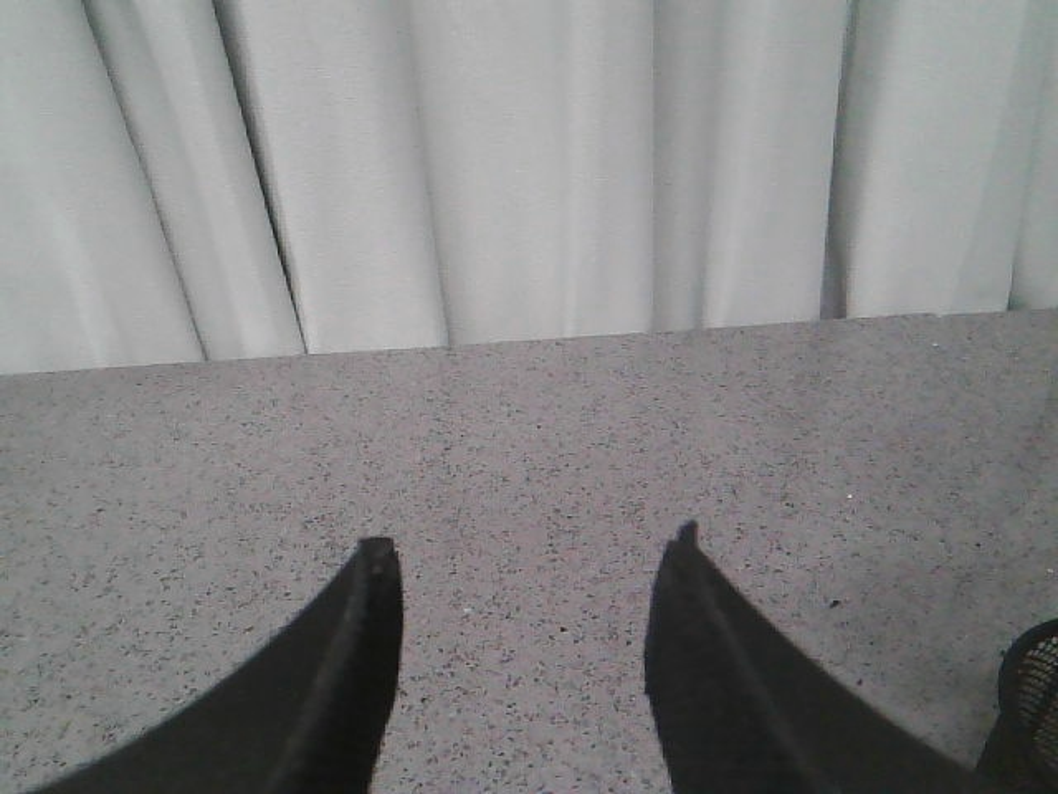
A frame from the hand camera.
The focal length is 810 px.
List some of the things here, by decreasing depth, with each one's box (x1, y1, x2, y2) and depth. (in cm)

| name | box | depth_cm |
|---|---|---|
| white curtain | [0, 0, 1058, 372] | 53.5 |
| black mesh cup | [977, 620, 1058, 794] | 24.1 |

